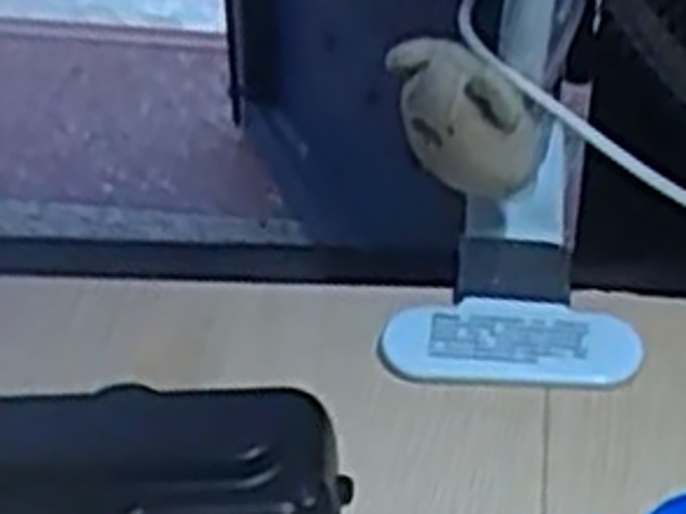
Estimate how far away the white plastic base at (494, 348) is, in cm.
44.5
